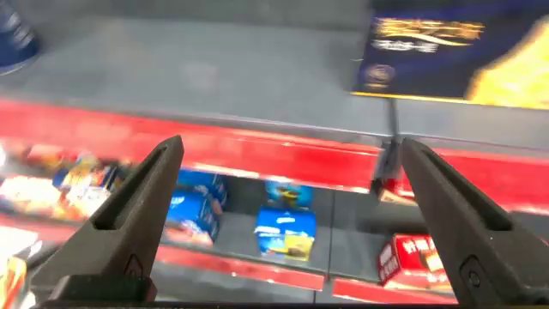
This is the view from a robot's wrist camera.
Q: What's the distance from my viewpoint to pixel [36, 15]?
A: Close to 33.4 cm.
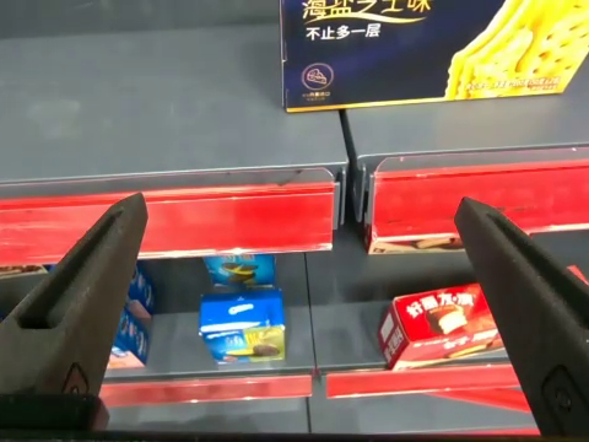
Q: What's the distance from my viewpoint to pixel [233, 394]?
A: Close to 54.5 cm.
